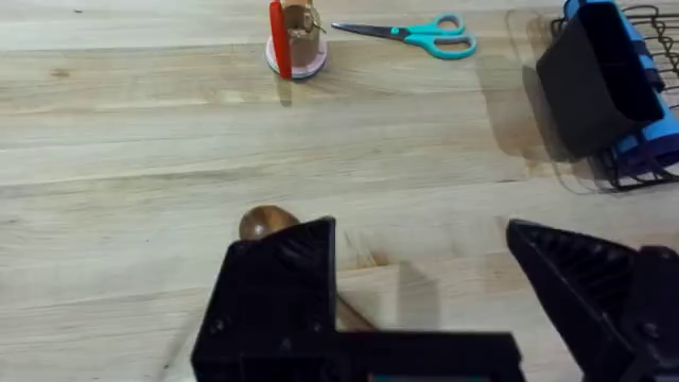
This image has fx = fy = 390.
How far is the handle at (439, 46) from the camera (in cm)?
56.4
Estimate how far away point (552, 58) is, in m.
0.49
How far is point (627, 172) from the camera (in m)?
0.50
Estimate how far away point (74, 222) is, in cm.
43.5
